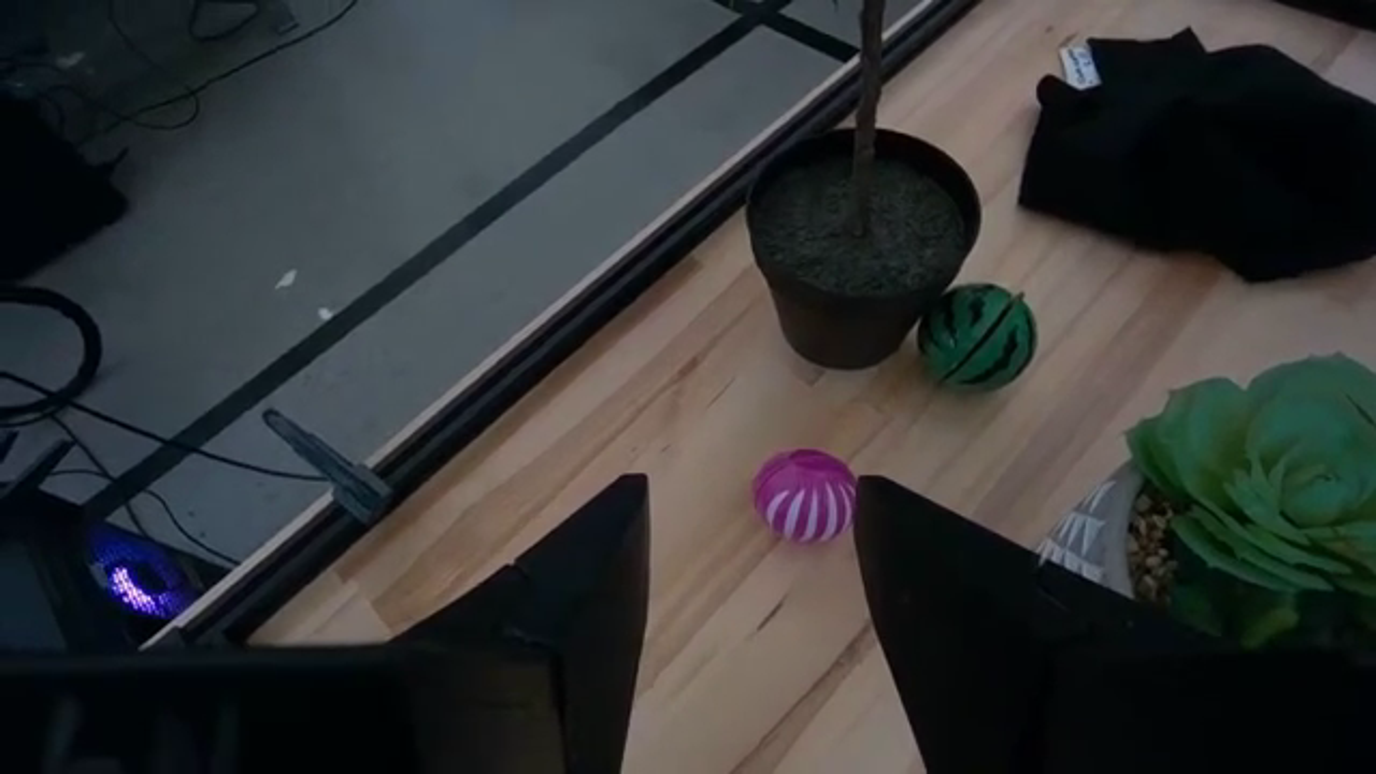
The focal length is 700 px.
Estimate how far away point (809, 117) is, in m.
0.53
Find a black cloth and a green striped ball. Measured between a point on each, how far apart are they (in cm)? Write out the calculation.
Black cloth: pixel (1207, 158), depth ~ 41.1 cm
Green striped ball: pixel (977, 332), depth ~ 36.9 cm
Difference across the image ~ 19.0 cm
Depth difference = 41.1 - 36.9 = 4.2 cm
Total distance = sqrt(difference across the image**2 + depth difference**2) = sqrt(19.0**2 + 4.2**2) = 19.5 cm
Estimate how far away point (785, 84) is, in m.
1.93
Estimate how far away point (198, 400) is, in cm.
156.6
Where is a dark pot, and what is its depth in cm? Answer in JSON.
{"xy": [843, 330], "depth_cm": 37.5}
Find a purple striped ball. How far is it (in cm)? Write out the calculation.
Position in the image: (805, 480)
Edge pixels: (804, 450), (804, 542)
Apparent size = 542 - 450 = 92 px
Physical size ~ 4.7 cm
Depth = focal length * physical size / apparent size = 700 * 4.7 / 92 = 35.8 cm
